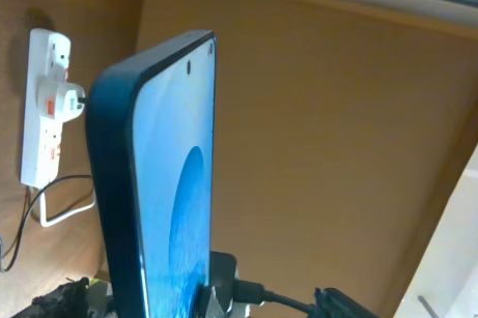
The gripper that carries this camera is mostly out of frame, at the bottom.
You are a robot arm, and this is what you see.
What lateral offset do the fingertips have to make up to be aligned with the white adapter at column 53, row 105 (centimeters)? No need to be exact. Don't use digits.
left: nineteen centimetres
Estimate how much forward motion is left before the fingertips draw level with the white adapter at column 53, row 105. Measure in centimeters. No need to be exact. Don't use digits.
thirty-four centimetres
